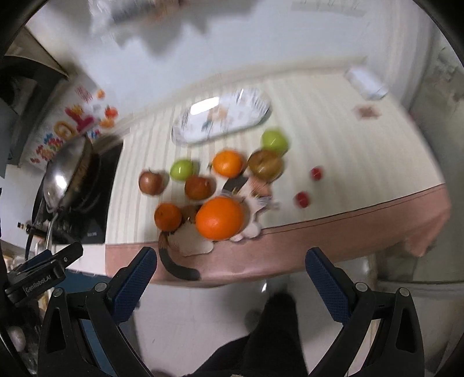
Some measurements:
If the gripper were lined up over the dark red fruit seen at x=302, y=198 but meant to reach the large orange seen at x=219, y=219, which way should it shift in the image, left or right?
Options: right | left
left
Sweeping your gaze from the left side of the picture, which of the dark red fruit seen at x=302, y=198 or the large orange seen at x=219, y=219 would you notice later?
Options: the large orange | the dark red fruit
the dark red fruit
